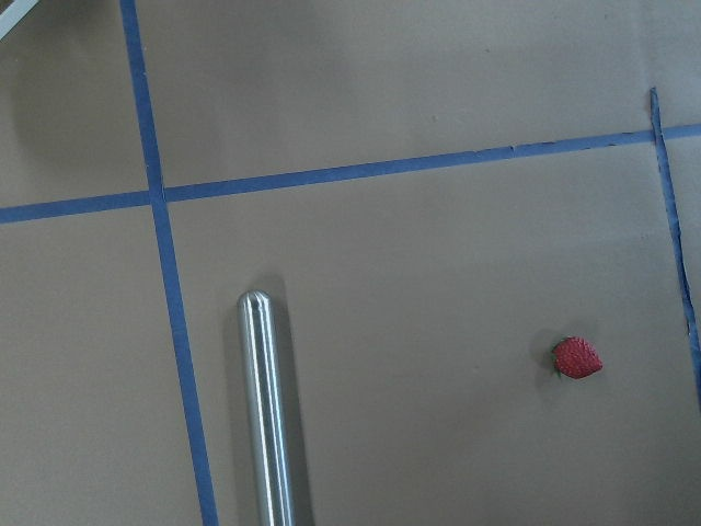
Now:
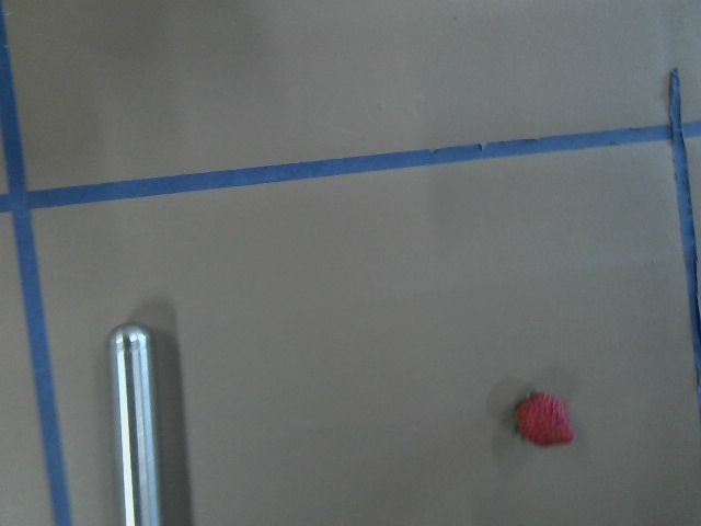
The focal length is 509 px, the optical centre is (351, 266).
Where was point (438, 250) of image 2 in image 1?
[484, 229]
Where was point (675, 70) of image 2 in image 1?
[653, 88]
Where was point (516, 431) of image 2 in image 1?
[554, 368]
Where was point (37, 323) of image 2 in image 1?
[175, 294]
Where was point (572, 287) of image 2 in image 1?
[587, 256]
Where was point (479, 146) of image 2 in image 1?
[511, 148]
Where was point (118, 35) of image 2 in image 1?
[234, 65]
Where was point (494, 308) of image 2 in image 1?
[529, 274]
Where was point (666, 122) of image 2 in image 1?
[650, 127]
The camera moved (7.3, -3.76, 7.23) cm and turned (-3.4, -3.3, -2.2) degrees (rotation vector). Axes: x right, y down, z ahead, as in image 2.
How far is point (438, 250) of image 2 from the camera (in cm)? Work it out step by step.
Same point in image 1: (484, 229)
Lens distortion: small
Corrected for the turn = (484, 229) rotated by (3.4, 3.3, 2.2) degrees = (519, 203)
Disparity in x = 519 - 438 = 81 px
Pixels from centre = 519 - 351 = 168 px
Depth = (focal length * move right - pixels from centre * move ahead) / disparity = (509 * 7.3 - 168 * 7.23) / 81 = (3715.7 - 1214.64) / 81 = 2501.06 / 81 = 30.9 cm
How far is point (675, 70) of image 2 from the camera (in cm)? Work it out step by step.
Same point in image 1: (653, 88)
Lens distortion: small
Corrected for the turn = (653, 88) rotated by (3.4, 3.3, 2.2) degrees = (709, 59)
Disparity in x = 709 - 675 = 34 px
Pixels from centre = 709 - 351 = 358 px
Depth = (focal length * move right - pixels from centre * move ahead) / disparity = (509 * 7.3 - 358 * 7.23) / 34 = (3715.7 - 2588.34) / 34 = 1127.36 / 34 = 33.2 cm
